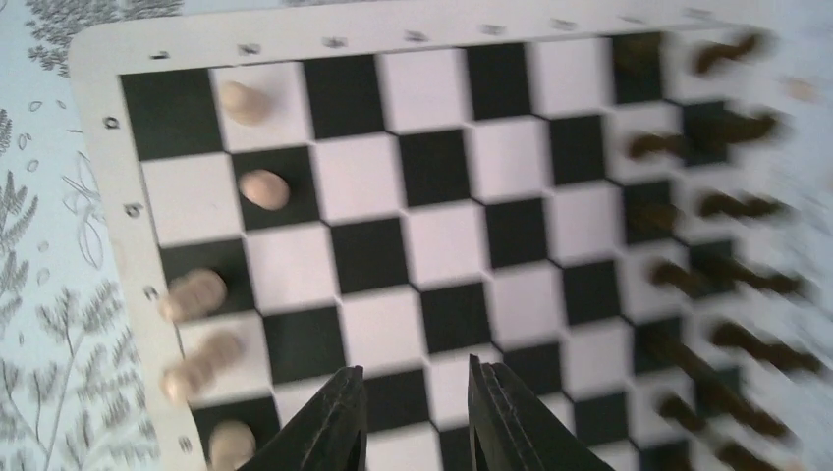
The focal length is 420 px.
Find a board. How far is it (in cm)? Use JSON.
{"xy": [449, 247], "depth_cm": 20.7}
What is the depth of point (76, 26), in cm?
17.2
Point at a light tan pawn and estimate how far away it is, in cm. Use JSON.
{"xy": [186, 378], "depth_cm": 14.9}
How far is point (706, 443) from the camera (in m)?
0.24
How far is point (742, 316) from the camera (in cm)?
23.9
